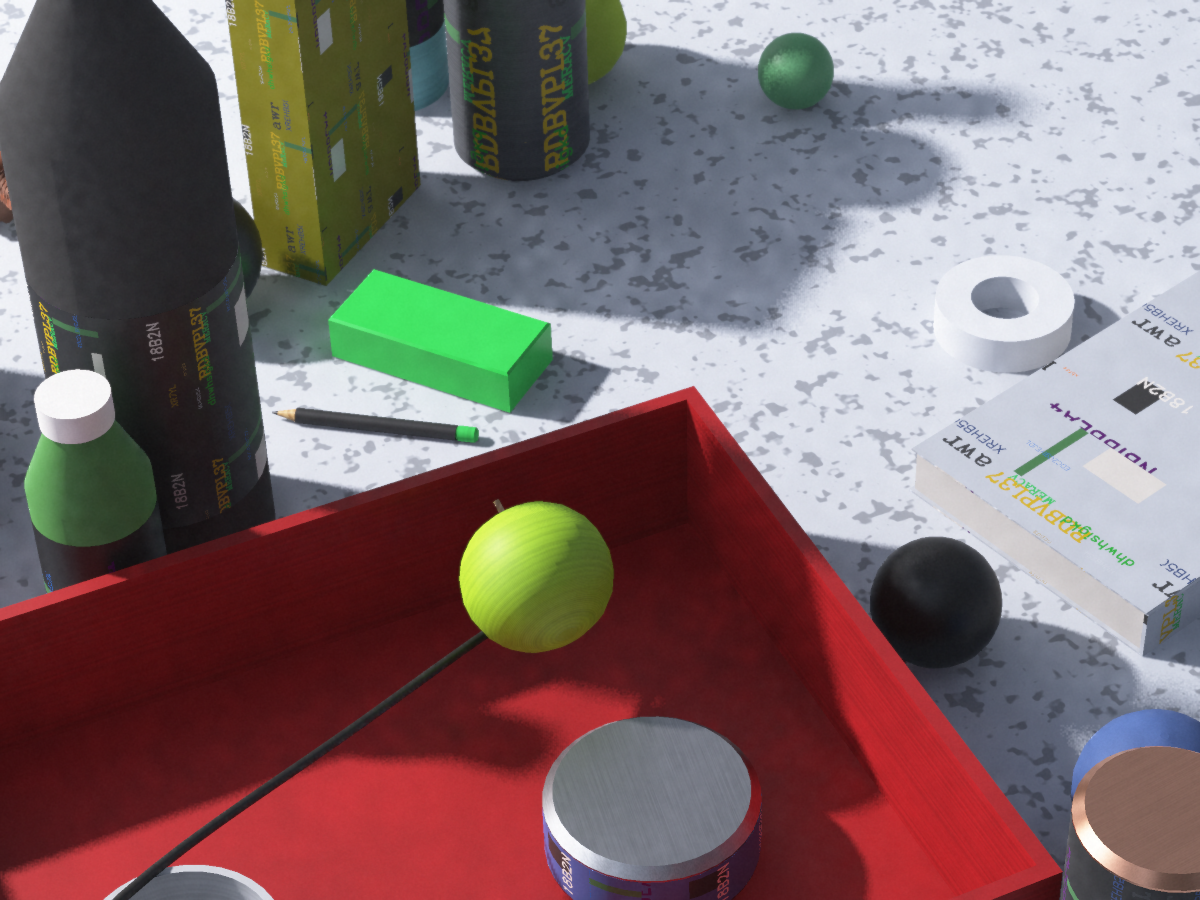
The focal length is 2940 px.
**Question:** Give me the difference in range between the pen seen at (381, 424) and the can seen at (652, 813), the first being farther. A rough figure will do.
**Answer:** 0.2 m

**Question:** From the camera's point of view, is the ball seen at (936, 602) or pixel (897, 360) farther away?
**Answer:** pixel (897, 360)

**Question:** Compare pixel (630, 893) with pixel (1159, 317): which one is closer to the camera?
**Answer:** pixel (630, 893)

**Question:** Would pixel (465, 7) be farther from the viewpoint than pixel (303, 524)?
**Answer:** yes

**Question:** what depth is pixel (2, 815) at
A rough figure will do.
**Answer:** 1.2 m

